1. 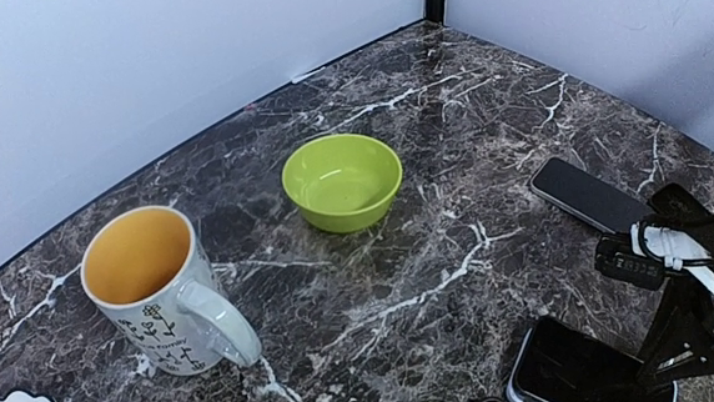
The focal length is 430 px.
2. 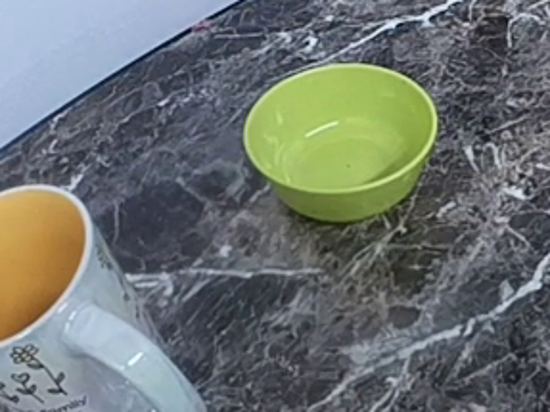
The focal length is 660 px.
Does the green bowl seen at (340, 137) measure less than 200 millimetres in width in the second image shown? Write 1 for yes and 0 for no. 1
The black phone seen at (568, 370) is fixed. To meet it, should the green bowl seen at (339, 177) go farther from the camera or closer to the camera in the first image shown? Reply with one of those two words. Closer
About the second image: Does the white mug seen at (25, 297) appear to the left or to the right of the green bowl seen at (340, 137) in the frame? Left
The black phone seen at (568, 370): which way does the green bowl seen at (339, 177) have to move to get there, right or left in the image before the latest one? Right
